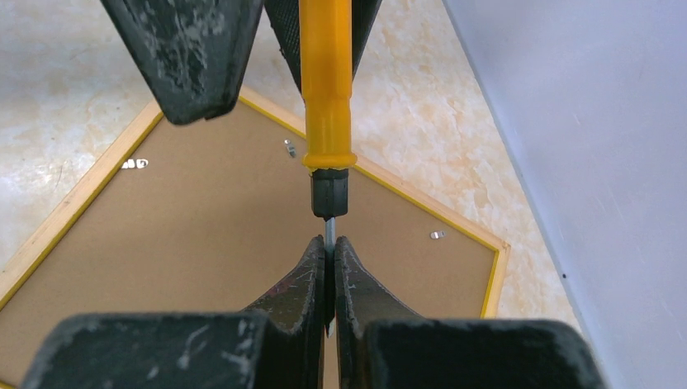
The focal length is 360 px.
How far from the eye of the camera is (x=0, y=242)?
11.26 inches

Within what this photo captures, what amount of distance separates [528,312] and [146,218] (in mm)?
452

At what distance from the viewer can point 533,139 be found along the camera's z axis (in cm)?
51.5

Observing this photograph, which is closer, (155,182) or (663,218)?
(155,182)

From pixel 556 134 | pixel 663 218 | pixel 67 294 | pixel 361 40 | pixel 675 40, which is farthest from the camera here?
pixel 556 134

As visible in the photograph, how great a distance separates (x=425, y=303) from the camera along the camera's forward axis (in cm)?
39.4

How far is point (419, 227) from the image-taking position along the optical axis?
0.422 meters

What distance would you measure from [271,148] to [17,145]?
224 mm

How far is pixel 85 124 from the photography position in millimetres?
337

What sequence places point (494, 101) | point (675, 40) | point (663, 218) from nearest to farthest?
point (675, 40)
point (663, 218)
point (494, 101)

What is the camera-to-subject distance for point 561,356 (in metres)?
0.032

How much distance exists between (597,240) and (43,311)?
0.597 m

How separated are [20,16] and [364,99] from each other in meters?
0.367

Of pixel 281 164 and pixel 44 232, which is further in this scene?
pixel 281 164

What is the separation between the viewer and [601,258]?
1.512ft

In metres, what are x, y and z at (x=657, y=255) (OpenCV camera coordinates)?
(0.361, 0.070, 0.406)

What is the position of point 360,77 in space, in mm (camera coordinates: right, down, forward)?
(22, -155, 473)

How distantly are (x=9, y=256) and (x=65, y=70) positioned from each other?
18.2 cm

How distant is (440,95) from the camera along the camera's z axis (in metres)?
0.515

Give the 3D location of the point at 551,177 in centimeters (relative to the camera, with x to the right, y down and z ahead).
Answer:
(29.3, -2.3, 50.2)

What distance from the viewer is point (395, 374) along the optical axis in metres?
0.031

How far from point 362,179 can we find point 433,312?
169mm

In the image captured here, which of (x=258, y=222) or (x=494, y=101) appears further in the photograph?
(x=494, y=101)
